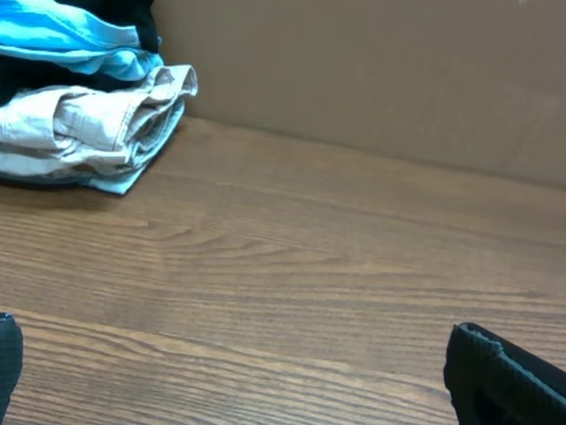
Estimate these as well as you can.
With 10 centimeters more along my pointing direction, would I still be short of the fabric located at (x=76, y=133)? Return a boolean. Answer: true
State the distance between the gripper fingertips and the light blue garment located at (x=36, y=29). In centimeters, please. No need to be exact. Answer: 33 centimeters
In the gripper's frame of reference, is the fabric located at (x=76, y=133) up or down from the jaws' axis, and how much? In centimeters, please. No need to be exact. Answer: down 5 centimeters
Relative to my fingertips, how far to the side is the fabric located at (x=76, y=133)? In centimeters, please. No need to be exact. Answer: left 13 centimeters
